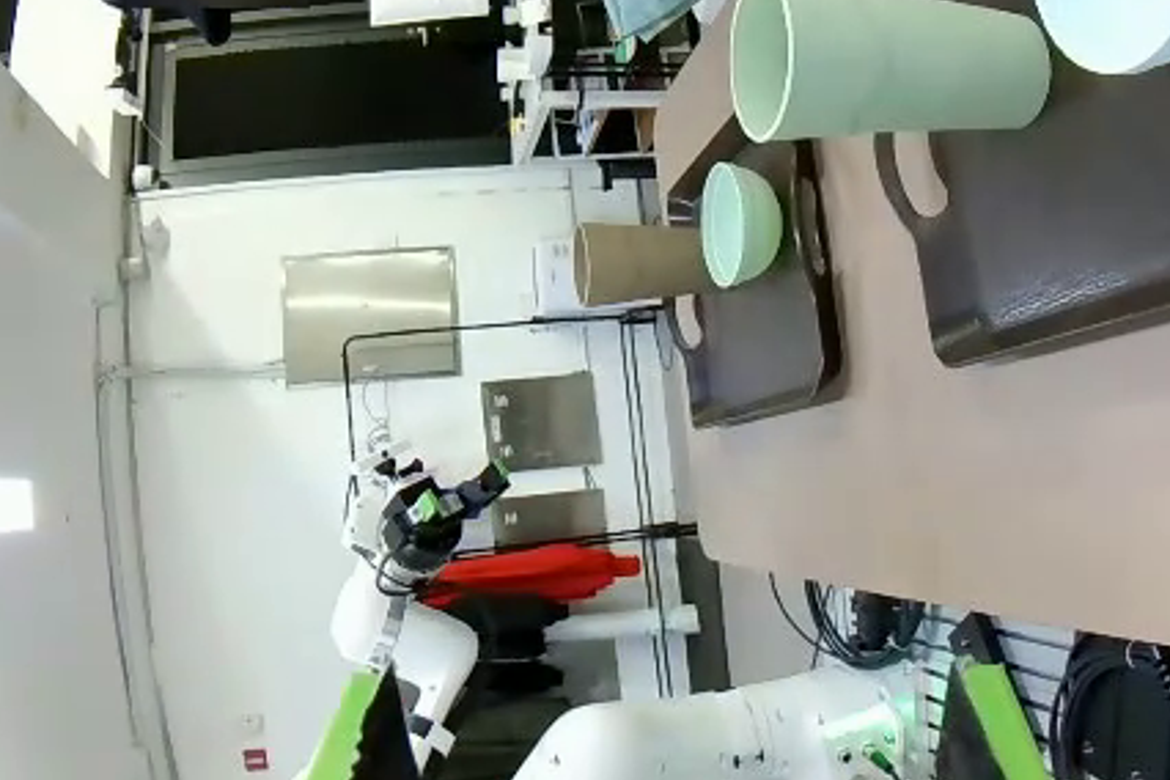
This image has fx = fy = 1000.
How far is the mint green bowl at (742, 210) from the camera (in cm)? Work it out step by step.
Actual size ≈ 9.8 cm
Edges: (742, 168), (742, 281)
Apparent size = 281 - 168 = 113 px
Distance = focal length · actual size / apparent size = 1000 · 9.8 / 113 = 86.7 cm
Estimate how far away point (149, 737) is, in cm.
347.3
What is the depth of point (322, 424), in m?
4.057
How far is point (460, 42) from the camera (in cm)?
422.4
